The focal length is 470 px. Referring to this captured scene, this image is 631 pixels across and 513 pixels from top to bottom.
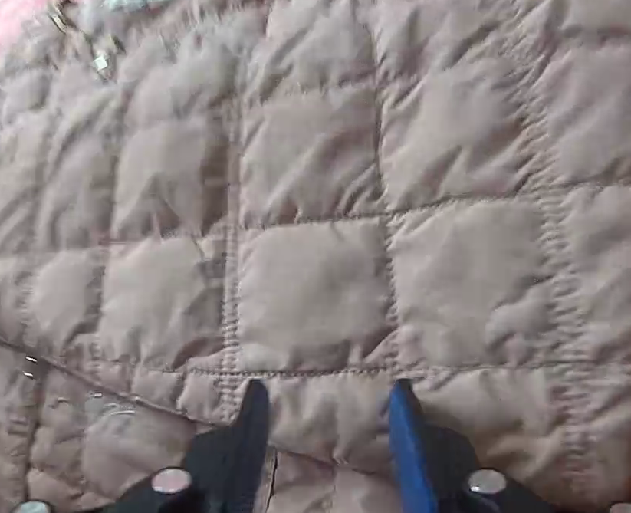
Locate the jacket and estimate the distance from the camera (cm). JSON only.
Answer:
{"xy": [328, 161], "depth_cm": 14.6}

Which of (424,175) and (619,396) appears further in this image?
(424,175)

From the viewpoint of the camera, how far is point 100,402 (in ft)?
0.513

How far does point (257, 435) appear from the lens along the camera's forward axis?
0.098m

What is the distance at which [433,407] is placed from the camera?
115 millimetres

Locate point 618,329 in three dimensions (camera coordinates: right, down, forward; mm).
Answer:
(75, 17, 101)

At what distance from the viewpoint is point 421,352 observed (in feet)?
0.396

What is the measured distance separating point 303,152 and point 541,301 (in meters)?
0.084

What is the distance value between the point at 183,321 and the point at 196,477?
0.073 metres

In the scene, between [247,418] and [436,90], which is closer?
[247,418]

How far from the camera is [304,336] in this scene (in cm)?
13.2

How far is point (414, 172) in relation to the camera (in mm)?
136

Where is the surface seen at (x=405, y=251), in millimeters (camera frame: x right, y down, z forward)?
(25, -2, 130)

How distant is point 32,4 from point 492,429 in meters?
0.482

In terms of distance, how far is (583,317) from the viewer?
10.6 centimetres

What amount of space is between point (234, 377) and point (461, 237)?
77mm

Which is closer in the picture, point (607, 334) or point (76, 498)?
point (607, 334)

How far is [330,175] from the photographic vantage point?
145 mm
